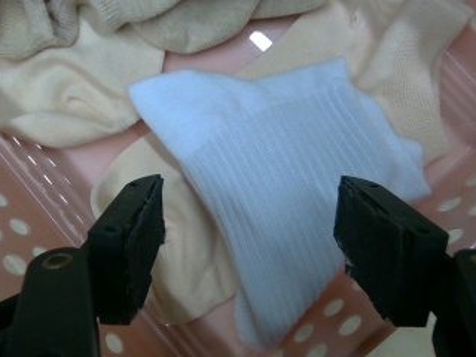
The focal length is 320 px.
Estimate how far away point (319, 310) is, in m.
0.12
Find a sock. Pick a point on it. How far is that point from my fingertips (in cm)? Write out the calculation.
Where the fingertips would meet: at (246, 197), depth ≈ 11.2 cm
Sock: at (267, 137), depth ≈ 12.3 cm
Ahead = object depth − fingertip depth = 12.3 − 11.2 = 1.1 cm
Right of the fingertips ≈ 0.9 cm
Down from the fingertips ≈ -2.2 cm
Total distance = √(ahead² + right² + down²) = √(1.1² + 0.9² + (-2.2)²) = 2.6 cm
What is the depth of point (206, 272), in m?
0.14
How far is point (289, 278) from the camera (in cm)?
12.1
